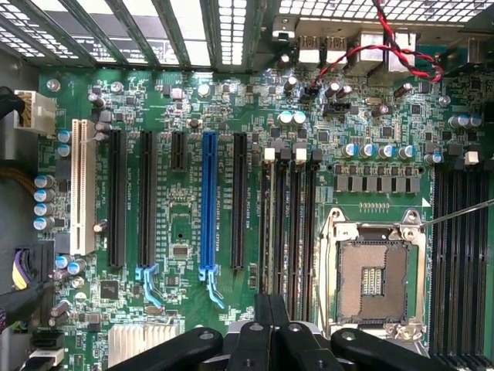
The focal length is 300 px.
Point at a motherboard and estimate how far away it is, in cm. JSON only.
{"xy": [206, 191], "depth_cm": 20.3}
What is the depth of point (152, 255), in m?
0.206
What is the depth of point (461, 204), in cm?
21.7
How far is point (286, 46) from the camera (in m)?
0.207
